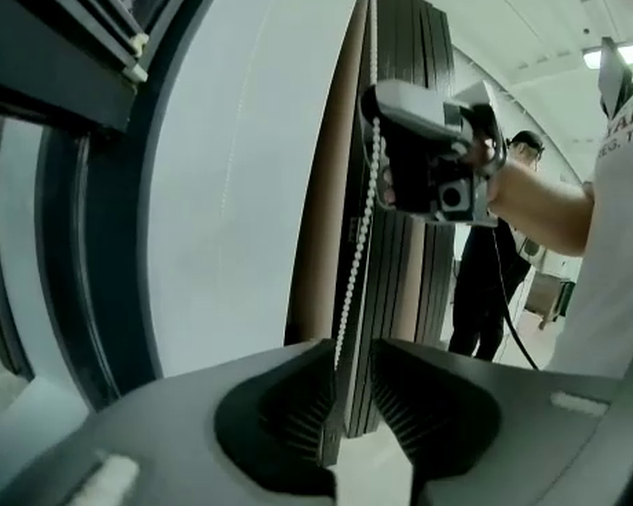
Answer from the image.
Is the spot at column 454, row 362 further away from the camera than the spot at column 358, row 138? Yes or no?
No.

The spot at column 251, row 189 from the spot at column 358, row 138, distance in mm? Number only.
226

The spot at column 385, row 255 vs the spot at column 247, row 98: how much deeper into the scene is the first in mm? Number only.
280

What's the camera's distance to the spot at column 315, row 66 in mm? Number only.
268

